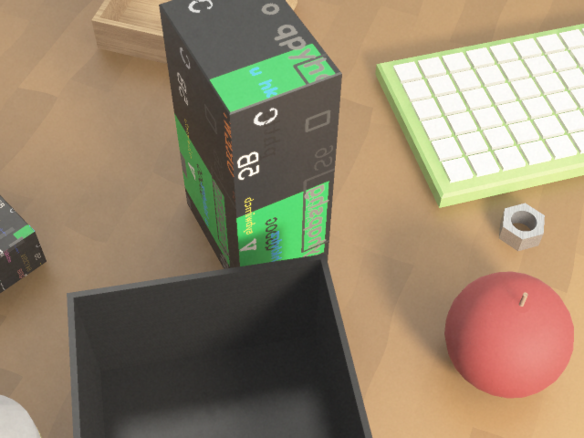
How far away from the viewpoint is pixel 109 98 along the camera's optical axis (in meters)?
0.64

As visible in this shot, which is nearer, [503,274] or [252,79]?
[252,79]

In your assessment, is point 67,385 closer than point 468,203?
Yes

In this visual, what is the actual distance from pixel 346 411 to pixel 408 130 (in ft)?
0.77

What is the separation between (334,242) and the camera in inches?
22.40

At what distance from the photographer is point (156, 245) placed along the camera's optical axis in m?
0.57

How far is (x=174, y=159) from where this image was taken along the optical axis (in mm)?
609

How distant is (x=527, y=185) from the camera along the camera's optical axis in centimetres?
59.3

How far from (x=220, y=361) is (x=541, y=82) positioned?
310 millimetres

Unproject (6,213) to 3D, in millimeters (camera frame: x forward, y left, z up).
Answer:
(537, 174, 3)

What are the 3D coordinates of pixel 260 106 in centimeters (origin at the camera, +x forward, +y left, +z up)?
(41.1, 1.5, 5.3)

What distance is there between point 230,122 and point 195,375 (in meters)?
0.17

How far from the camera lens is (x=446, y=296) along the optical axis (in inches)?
21.49

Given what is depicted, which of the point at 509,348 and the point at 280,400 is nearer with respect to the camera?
the point at 509,348

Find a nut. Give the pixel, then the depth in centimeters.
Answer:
(525,218), 57.4 centimeters

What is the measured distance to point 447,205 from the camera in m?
0.58

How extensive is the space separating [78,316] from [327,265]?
131mm

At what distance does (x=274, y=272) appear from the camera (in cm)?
46.0
